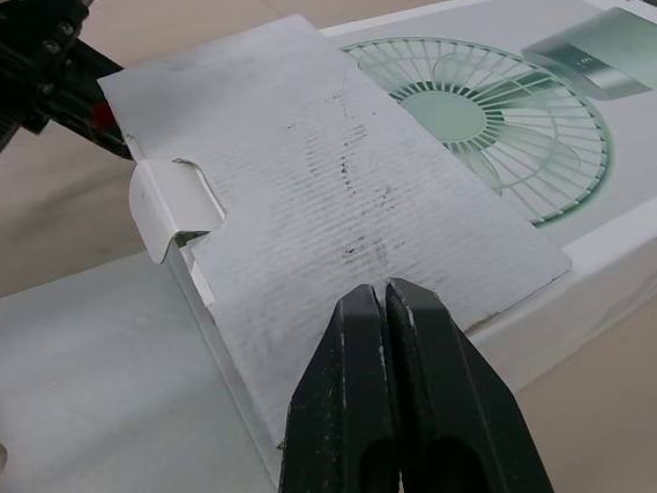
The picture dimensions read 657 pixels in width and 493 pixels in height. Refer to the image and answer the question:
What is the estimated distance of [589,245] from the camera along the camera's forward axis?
109 millimetres

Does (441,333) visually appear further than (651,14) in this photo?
No

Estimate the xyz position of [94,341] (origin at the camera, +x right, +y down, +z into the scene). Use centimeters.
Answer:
(-8.7, 3.5, 16.8)

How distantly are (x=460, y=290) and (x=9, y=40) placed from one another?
6.74 inches

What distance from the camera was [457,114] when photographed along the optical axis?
14.3cm

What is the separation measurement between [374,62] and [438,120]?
38 mm

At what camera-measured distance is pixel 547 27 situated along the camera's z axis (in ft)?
0.60

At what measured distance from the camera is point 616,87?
0.15m

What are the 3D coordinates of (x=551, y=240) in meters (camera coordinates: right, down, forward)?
(0.055, -0.001, 0.108)

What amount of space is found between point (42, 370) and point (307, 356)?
12.2 cm

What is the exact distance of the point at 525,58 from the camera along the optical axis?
0.17 meters

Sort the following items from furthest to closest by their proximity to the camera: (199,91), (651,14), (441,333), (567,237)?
1. (651,14)
2. (199,91)
3. (567,237)
4. (441,333)

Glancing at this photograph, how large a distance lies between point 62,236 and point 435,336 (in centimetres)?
18.9

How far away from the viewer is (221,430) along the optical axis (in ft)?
0.48

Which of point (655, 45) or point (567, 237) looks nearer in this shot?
point (567, 237)

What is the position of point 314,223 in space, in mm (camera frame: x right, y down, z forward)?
(-3, -6, 114)

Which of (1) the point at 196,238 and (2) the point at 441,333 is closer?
(2) the point at 441,333

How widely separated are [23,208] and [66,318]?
2.91 inches

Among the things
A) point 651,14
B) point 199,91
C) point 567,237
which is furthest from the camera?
point 651,14

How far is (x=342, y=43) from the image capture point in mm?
169

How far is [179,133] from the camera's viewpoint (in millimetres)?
137

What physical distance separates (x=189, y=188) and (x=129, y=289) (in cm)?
8.3

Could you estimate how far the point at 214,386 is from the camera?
158 mm
